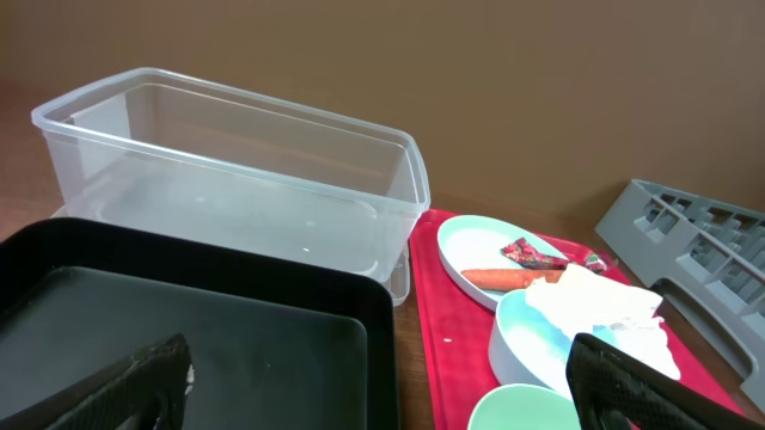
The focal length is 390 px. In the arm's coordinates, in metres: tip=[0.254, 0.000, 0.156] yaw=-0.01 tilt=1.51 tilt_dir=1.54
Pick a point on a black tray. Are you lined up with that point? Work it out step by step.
Black tray: at (179, 323)
Where the gripper would land if lowered vertically: below the picture
Error right in the picture ≈ -0.107 m
Error up in the picture ≈ 0.139 m
Picture right, in the arm's axes = (cos(yaw), sin(yaw)) = (cos(-0.01), sin(-0.01)) = (1.000, -0.010)
Picture up, in the arm's axes = (-sin(yaw), cos(yaw)) = (0.010, 1.000)
Move = error right × picture right + error up × picture up = -0.107 × (1.000, -0.010) + 0.139 × (0.010, 1.000) = (-0.106, 0.140) m
Goal = tip + move = (0.254, 0.000) + (-0.106, 0.140) = (0.148, 0.140) m
Length of the move = √((-0.106)² + 0.140²) = 0.176 m
Lined up (within 0.02 m)? 0.176 ≥ 0.02, so no
